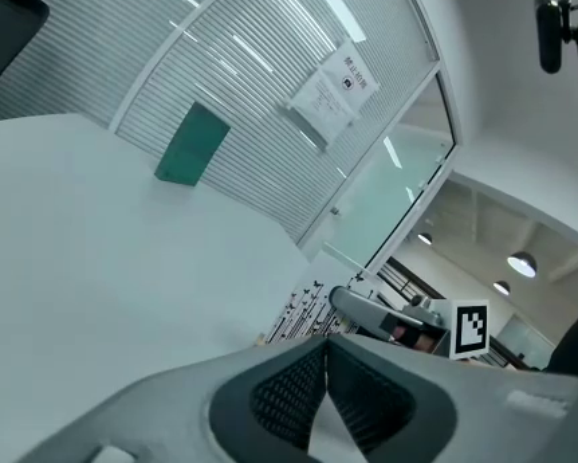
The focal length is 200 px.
Question: Which one's nearer, the spot at pixel [280, 298] or the spot at pixel [246, 69]?
Answer: spot at pixel [280, 298]

Question: Which one's nearer, the spot at pixel [298, 259] or the spot at pixel [373, 183]?
Answer: spot at pixel [298, 259]

Question: Which one's nearer, the spot at pixel [492, 168] or the spot at pixel [429, 271]?
Answer: spot at pixel [492, 168]

Question: I'm wondering how far the spot at pixel [280, 298] is from the spot at pixel [176, 338]. In millimeters, please.
Answer: 278

Question: Please compute the straight-line distance between the spot at pixel [492, 168] and the spot at pixel [298, 259]. In millimeters, please.
Answer: 2179

Question: How far is the spot at pixel [176, 338] from where the picture was taken? In millimeters, please.
Answer: 233

